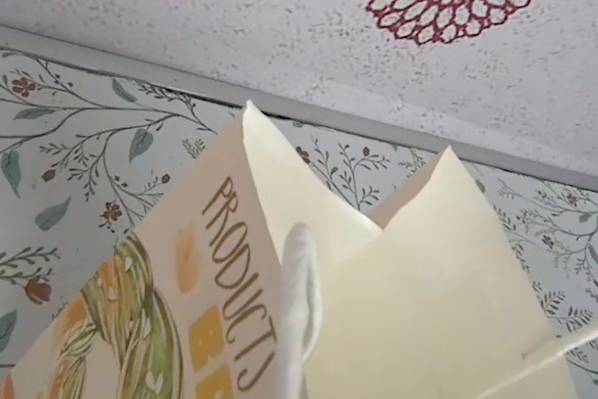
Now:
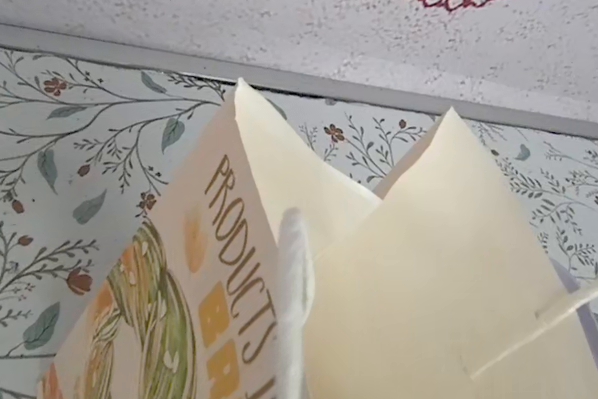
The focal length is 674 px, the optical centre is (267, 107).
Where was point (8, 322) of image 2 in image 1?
out of view
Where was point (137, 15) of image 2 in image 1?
[111, 21]
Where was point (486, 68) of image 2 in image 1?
[448, 102]
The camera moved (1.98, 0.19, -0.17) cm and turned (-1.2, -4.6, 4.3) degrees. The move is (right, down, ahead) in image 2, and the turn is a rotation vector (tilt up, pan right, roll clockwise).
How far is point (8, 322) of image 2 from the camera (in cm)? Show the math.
Match in image 1: out of view, so can't triangulate
Depth by eye ≈ 39.8 cm
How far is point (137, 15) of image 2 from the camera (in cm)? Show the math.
Match in image 1: (111, 21)
Lens distortion: small, but non-square pixels can throw off triangulation
Depth by eye ≈ 56.8 cm
